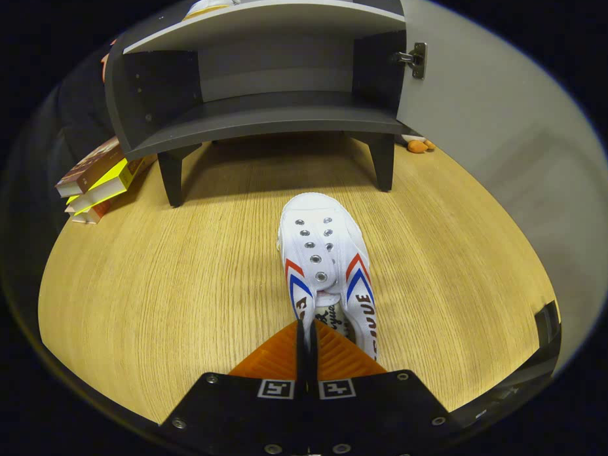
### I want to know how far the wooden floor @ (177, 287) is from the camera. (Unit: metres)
0.182 metres.

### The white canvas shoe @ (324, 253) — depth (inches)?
6.0 inches.

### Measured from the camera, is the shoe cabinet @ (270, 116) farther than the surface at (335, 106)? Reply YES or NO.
NO.

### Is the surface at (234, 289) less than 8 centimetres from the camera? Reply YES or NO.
NO.

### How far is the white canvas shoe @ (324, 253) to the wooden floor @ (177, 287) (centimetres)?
15.3 centimetres.

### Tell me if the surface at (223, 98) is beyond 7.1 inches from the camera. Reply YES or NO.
YES.

